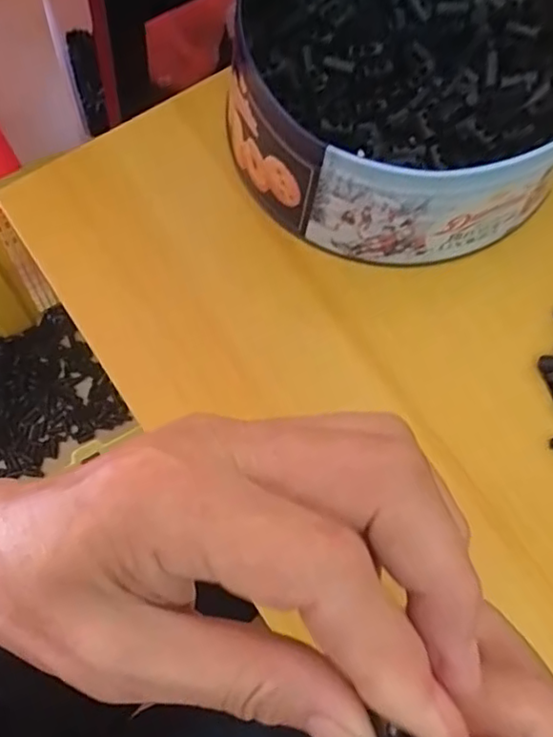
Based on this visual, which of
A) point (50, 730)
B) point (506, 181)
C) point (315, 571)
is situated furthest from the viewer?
point (50, 730)

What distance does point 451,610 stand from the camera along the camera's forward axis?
5.15 inches

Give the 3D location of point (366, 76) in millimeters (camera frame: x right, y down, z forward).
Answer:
(44, -151, 358)

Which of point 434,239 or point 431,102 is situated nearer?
point 434,239

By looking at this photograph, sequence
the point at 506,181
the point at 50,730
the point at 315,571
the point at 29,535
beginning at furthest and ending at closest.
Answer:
the point at 50,730, the point at 506,181, the point at 29,535, the point at 315,571

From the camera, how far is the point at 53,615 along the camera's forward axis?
131mm

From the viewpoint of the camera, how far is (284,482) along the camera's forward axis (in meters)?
0.136

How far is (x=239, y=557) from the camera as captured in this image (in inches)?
4.68

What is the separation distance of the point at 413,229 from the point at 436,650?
228 mm

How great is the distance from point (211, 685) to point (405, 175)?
0.228m

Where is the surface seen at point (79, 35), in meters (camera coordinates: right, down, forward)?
(-0.312, -0.506, 0.981)

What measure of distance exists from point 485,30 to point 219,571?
36.1cm

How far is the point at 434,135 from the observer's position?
1.166 ft

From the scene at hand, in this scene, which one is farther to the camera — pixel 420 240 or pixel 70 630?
pixel 420 240

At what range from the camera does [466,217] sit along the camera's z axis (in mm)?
317

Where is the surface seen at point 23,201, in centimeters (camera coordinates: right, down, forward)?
(-15.2, -9.7, 35.9)

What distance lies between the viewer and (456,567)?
0.131 m

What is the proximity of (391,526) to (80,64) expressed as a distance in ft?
3.558

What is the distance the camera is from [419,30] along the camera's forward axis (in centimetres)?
37.7

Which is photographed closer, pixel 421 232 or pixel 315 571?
pixel 315 571

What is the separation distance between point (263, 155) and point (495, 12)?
162 mm

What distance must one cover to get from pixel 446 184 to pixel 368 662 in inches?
8.90

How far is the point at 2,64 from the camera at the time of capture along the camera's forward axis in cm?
127.5
